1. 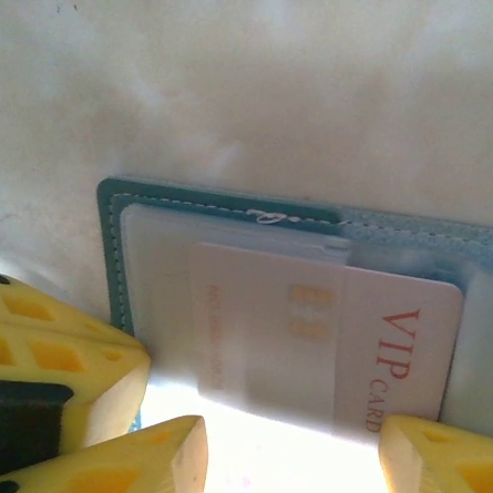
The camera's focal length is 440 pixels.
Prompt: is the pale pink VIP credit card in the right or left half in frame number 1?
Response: right

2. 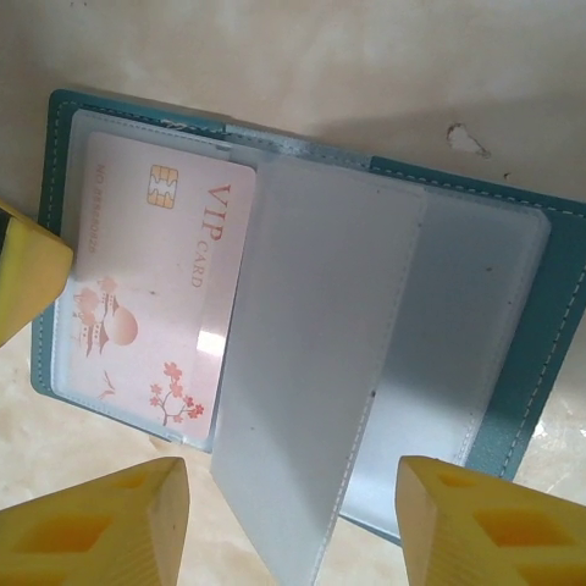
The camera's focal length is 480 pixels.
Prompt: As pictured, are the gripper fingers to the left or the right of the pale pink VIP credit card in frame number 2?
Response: right

